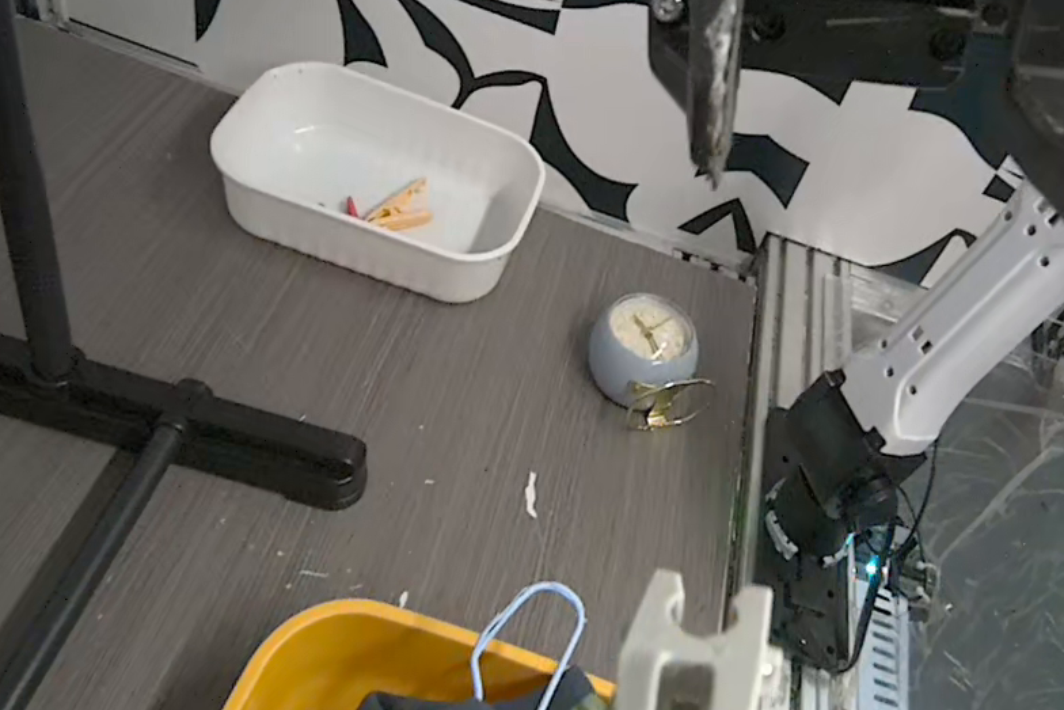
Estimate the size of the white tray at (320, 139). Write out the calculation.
Actual size ≈ 25.2 cm
Edge pixels: (220, 122), (524, 232)
Apparent size = sqrt((524 - 220)^2 + (232 - 122)^2) = 323 px
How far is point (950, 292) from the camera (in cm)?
54.9
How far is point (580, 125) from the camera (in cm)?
87.1
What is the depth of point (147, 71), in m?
0.802
